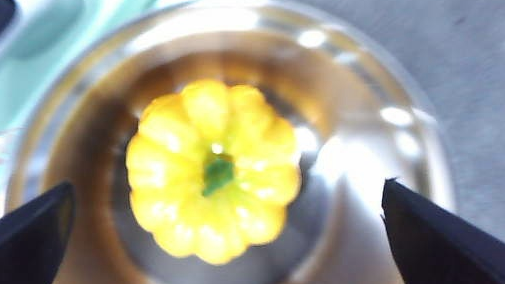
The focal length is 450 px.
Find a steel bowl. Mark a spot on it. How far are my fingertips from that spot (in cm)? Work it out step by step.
Where the fingertips would meet: at (231, 195), depth ≈ 12.3 cm
Steel bowl: at (358, 113), depth ≈ 16.9 cm
Ahead = object depth - fingertip depth = 16.9 - 12.3 = 4.6 cm
Right of the fingertips ≈ 4.8 cm
Down from the fingertips ≈ -2.0 cm
Total distance = √(ahead² + right² + down²) = √(4.6² + 4.8² + (-2.0)²) = 6.9 cm
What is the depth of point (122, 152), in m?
0.20
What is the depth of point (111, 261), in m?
0.21
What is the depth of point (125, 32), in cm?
15.0
